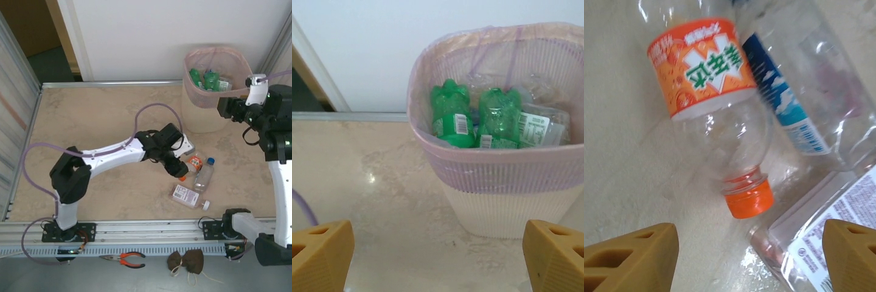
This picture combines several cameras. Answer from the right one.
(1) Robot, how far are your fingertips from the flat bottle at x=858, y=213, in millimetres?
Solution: 107
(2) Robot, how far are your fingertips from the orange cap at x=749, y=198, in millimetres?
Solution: 50
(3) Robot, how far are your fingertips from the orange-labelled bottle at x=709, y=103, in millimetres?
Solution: 70
